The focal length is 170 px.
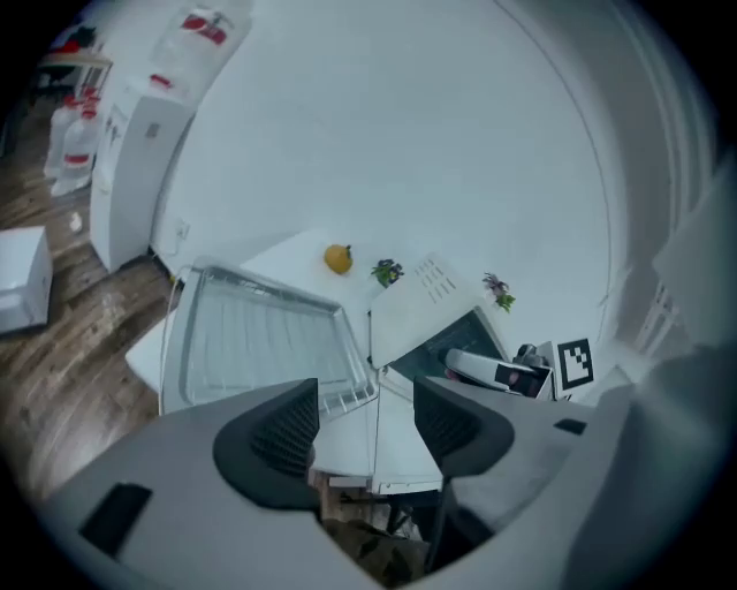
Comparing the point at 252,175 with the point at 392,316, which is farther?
the point at 252,175

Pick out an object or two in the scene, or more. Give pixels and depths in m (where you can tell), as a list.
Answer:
- small plant [386,273]: 0.610 m
- wire rack [342,395]
- orange fruit [336,259]: 0.537 m
- tray [259,340]: 0.223 m

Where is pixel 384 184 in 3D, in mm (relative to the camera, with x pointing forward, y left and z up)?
(527, -59, 376)

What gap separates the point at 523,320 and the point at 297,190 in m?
1.301

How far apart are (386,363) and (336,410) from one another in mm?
143

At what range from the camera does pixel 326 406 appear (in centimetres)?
22.6

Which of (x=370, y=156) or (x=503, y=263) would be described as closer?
(x=370, y=156)

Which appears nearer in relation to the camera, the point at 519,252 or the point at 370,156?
the point at 370,156

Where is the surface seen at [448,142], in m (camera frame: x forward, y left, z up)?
(0.447, -0.280, 0.527)

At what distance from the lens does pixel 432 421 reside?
70mm

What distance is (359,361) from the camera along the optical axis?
0.339 metres

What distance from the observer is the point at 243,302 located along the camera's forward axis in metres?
0.238

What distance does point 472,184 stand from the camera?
51.2 cm

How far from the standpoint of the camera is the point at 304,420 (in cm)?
7.5

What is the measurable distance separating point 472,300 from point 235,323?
0.366 metres

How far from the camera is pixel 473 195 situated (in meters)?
0.529

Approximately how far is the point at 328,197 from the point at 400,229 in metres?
0.276

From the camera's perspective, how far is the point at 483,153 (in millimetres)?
453
